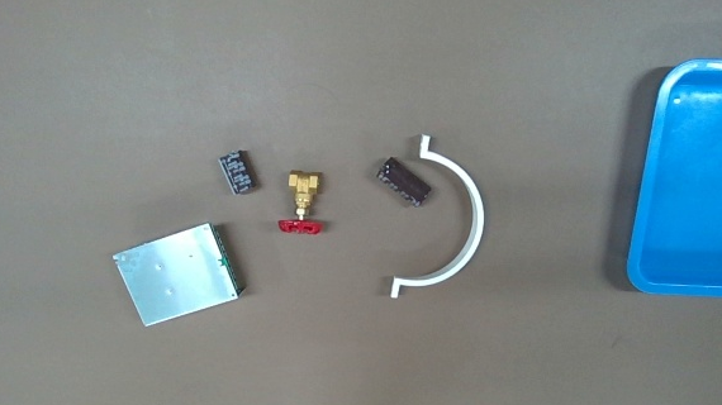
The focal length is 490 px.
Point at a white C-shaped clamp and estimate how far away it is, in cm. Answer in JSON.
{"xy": [478, 209], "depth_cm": 57.5}
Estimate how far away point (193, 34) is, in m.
0.565
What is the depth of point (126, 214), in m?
0.621
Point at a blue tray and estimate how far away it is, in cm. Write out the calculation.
Location: (688, 225)
Endpoints: (685, 62), (685, 294)
Size in pixels = 294 - 62 = 232 px
Physical size ≈ 26.2 cm
Distance from the camera = focal length · physical size / size in pixels = 490 · 26.2 / 232 = 55.3 cm
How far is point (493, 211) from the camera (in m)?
0.599
